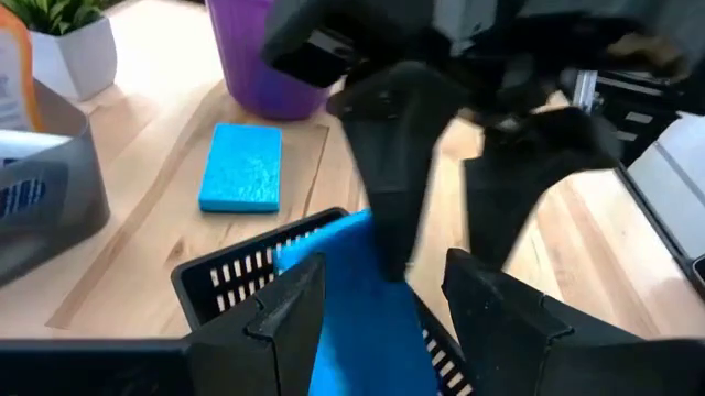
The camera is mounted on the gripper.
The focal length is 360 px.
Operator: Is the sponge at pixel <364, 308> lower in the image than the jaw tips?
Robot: yes
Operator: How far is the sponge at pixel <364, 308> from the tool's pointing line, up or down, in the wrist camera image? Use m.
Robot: 0.032 down
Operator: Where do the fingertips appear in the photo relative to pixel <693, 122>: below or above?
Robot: below
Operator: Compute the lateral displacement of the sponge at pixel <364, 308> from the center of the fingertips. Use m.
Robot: 0.007 left
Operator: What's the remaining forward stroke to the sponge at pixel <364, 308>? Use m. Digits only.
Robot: 0.020
